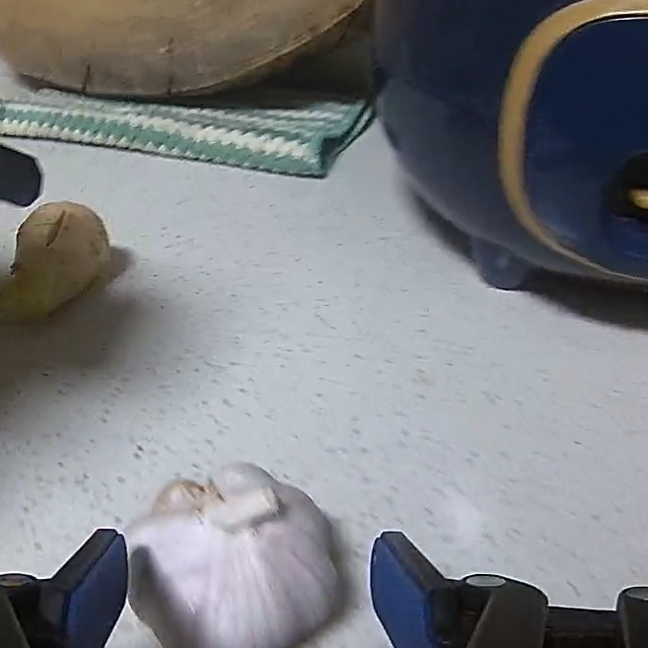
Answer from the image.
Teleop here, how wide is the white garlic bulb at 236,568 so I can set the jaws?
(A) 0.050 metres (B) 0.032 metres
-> A
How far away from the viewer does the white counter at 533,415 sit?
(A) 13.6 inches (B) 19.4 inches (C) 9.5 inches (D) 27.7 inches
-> C
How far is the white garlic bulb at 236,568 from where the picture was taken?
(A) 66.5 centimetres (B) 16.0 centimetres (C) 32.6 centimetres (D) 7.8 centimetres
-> B
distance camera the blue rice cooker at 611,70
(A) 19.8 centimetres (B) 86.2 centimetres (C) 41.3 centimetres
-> A
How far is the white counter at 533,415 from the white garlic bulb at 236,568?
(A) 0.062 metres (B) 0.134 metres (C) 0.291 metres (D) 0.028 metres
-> B
